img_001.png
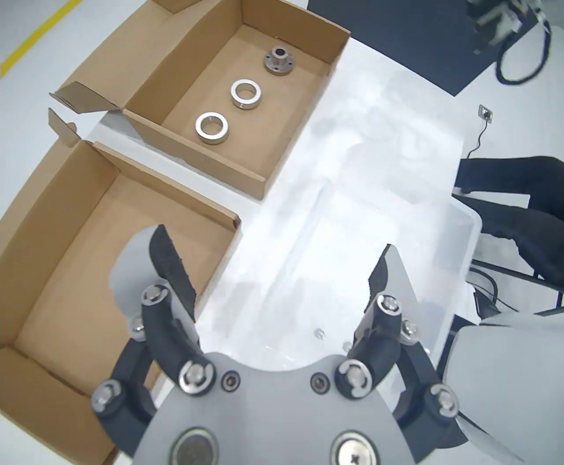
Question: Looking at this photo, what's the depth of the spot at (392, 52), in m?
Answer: Approx. 0.81 meters

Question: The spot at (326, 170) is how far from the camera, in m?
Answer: Approx. 0.35 meters

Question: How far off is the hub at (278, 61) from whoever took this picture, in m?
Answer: Approx. 0.36 meters

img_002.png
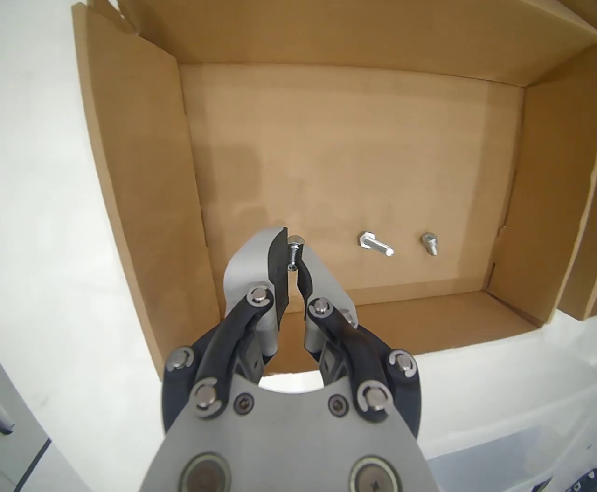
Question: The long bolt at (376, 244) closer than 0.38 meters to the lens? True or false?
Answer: True

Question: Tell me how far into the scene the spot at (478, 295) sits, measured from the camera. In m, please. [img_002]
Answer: Approx. 0.23 meters

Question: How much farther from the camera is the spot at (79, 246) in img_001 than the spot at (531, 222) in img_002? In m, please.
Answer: 0.10 meters

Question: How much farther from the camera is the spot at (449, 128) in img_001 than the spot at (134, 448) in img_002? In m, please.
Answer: 0.15 meters

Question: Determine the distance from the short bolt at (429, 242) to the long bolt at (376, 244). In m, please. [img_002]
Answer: Approx. 0.06 meters

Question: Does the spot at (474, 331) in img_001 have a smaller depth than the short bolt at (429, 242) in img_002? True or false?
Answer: False

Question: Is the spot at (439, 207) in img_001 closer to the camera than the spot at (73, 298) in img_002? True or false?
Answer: False

